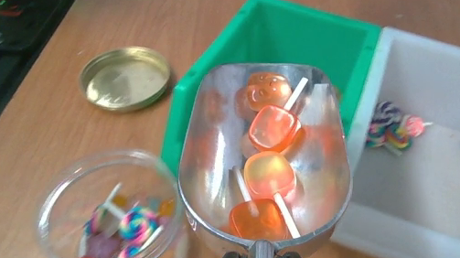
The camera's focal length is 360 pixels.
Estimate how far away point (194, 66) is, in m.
0.263
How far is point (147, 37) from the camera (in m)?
0.408
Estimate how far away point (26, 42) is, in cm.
37.9
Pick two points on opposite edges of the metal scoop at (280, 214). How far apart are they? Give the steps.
Real size ≈ 4.7 cm
Edges: (187, 214), (341, 214)
Size in pixels = 341 − 187 = 154 px
